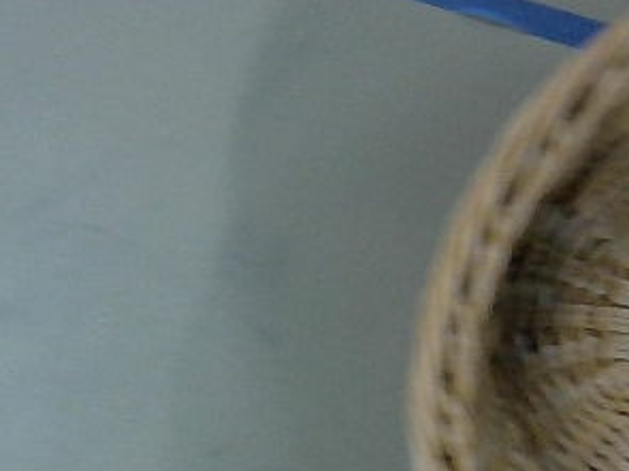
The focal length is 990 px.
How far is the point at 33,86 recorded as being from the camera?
0.320m

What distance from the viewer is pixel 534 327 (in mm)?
340

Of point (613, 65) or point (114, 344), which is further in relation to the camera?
point (114, 344)

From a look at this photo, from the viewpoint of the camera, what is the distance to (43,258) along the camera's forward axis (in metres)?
0.330

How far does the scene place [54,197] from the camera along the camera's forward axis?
0.327m

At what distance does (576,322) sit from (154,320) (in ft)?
0.467

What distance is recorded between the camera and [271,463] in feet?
1.145

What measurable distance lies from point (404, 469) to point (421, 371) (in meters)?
0.088

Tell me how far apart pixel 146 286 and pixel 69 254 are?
0.028m

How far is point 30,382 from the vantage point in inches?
13.29

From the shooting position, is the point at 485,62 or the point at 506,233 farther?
the point at 485,62

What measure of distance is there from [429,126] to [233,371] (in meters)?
0.105

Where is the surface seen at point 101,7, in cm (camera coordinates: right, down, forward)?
(-6.8, -7.2, 31.8)

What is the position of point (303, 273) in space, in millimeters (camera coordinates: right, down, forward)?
(-4, 13, 338)

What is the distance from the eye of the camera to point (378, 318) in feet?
1.122

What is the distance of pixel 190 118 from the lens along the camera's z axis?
32.6 centimetres

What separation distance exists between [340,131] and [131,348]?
102 millimetres

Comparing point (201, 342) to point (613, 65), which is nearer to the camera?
point (613, 65)

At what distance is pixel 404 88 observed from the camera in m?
0.330

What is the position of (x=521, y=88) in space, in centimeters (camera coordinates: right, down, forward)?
(6.6, -4.7, 33.2)

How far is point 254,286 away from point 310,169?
4.3cm
